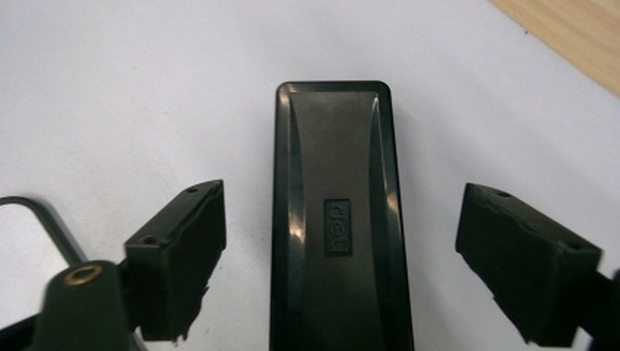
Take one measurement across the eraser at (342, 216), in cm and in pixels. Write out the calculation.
Actual span ≈ 4.7 cm
Edge pixels: (274, 216), (401, 216)
Apparent span = 401 − 274 = 127 px
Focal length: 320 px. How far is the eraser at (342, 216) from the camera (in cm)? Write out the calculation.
Distance from the camera = focal length × actual span / apparent span = 320 × 4.7 / 127 = 11.8 cm
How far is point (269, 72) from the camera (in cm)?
17.1
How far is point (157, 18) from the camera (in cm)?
18.4
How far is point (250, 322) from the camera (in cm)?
13.4
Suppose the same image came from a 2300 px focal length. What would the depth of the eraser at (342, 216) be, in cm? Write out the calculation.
Distance from the camera = focal length × actual span / apparent span = 2300 × 4.7 / 127 = 85.1 cm
